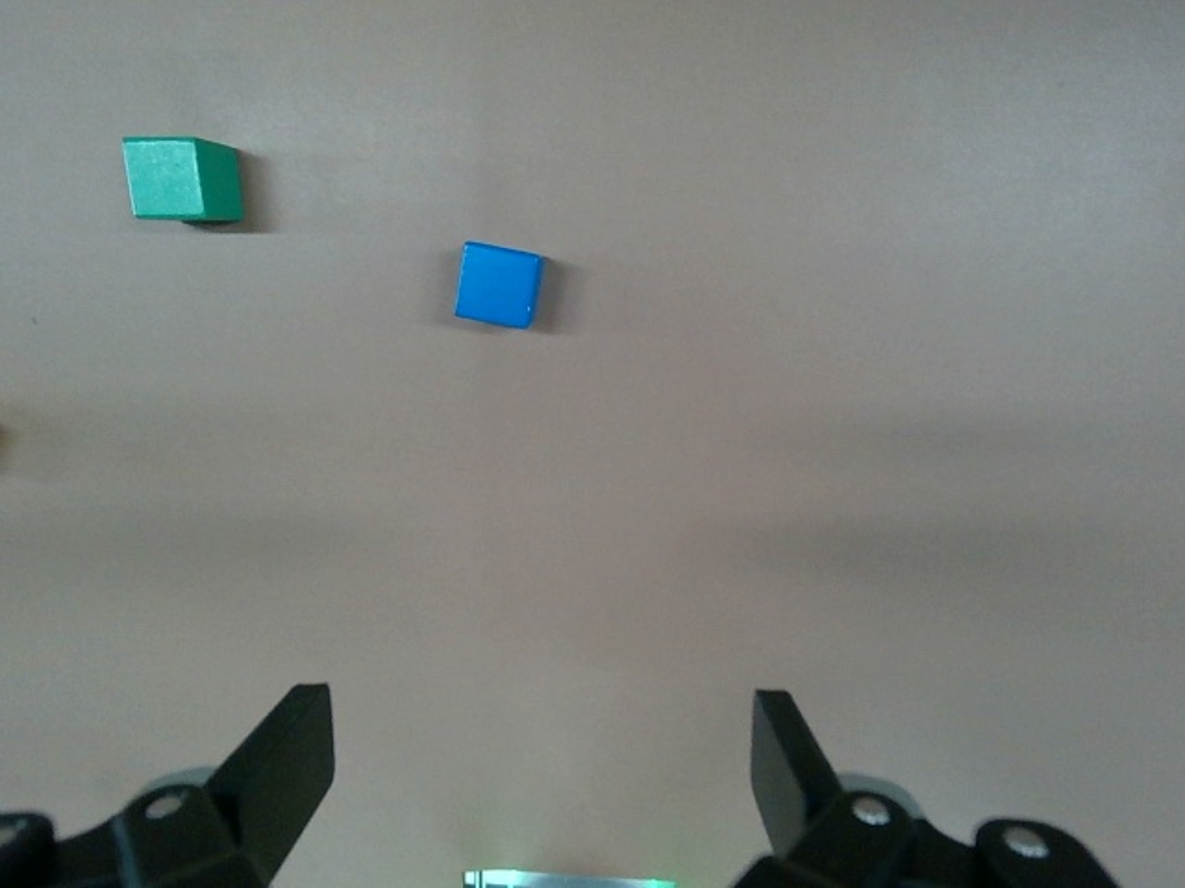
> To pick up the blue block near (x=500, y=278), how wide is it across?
52 millimeters
